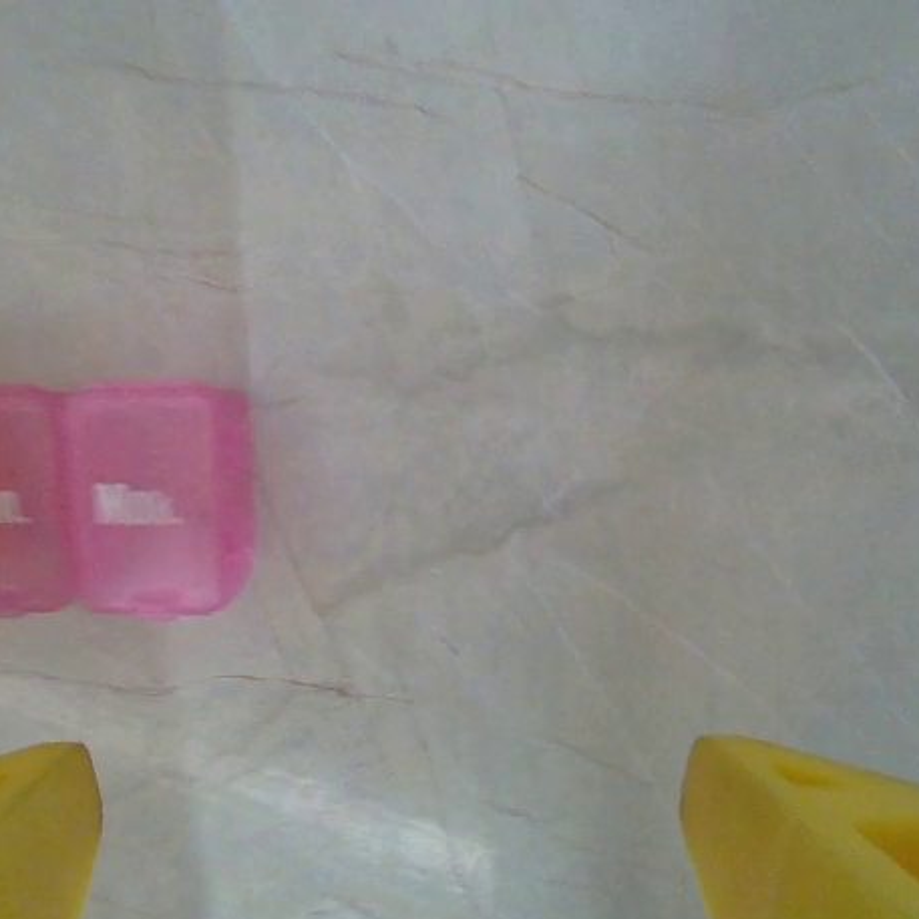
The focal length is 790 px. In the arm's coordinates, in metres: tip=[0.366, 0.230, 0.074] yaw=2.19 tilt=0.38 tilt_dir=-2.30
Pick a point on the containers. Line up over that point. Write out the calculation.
Containers: at (41, 499)
Going straight down, the gripper lands at: (411, 637)
Error right in the picture ≈ -0.062 m
Error up in the picture ≈ 0.029 m
Picture right, in the arm's axes = (cos(yaw), sin(yaw)) = (cos(2.19), sin(2.19)) = (-0.580, 0.814)
Picture up, in the arm's axes = (-sin(yaw), cos(yaw)) = (-0.814, -0.580)
Move = error right · picture right + error up · picture up = -0.062 · (-0.580, 0.814) + 0.029 · (-0.814, -0.580) = (0.012, -0.067) m
Target = tip + move = (0.366, 0.230) + (0.012, -0.067) = (0.378, 0.163) m
Length of the move = √(0.012² + (-0.067)²) = 0.068 m
Lined up before the move (within 0.02 m)? 0.068 ≥ 0.02, so no
